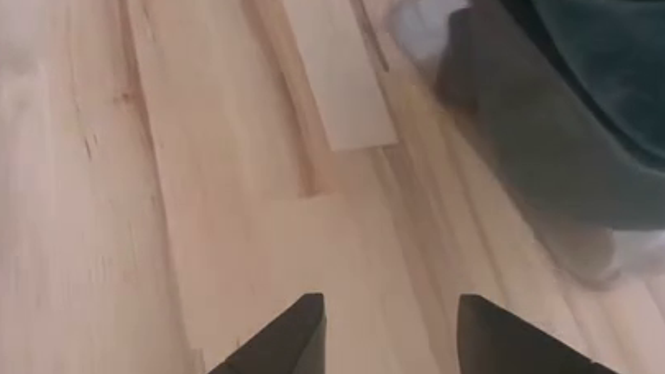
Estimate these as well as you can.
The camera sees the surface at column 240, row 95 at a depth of 30.6cm.
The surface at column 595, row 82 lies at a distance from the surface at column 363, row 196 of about 12.7cm.
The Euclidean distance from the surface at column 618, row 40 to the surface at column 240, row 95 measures 19.4cm.
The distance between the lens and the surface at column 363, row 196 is 29.0cm.
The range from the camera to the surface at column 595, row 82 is 25.2cm.
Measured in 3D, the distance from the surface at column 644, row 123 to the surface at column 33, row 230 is 28.9cm.
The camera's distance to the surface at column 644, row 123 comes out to 25.0cm.
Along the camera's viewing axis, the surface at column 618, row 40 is 25.0cm out.
